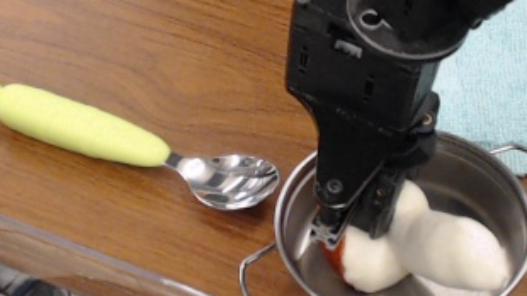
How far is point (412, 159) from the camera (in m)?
0.407
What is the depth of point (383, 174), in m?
0.358
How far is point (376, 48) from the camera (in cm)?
31.7
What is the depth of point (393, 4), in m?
0.313
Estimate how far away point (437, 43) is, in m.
0.317
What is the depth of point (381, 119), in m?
0.352
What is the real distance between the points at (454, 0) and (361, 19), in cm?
3.0
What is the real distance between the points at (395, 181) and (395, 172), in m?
0.003
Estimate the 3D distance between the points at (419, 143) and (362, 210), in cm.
3.4
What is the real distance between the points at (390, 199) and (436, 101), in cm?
4.3
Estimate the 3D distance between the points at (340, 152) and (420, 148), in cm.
6.4
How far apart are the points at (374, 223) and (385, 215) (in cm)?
0.9
